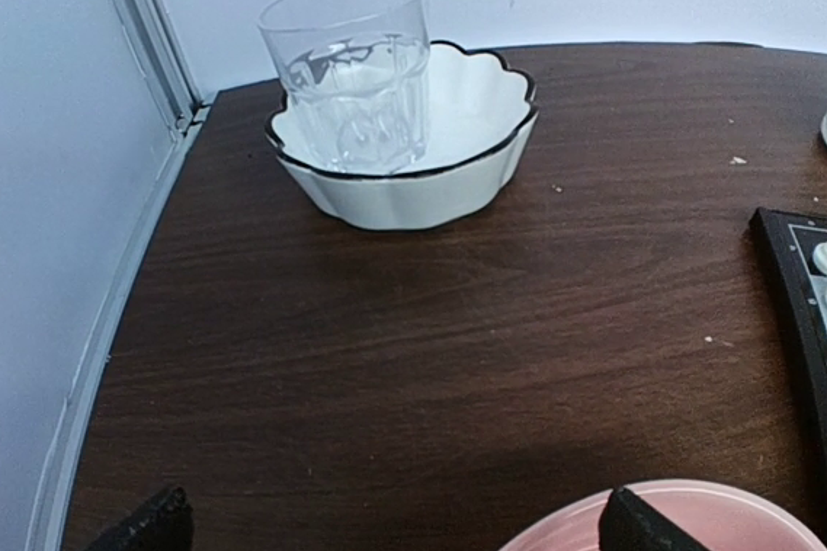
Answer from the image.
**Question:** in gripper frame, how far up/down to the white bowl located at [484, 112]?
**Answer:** Up by 5.7 cm.

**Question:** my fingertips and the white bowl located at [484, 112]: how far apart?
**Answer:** Roughly 23.7 cm.

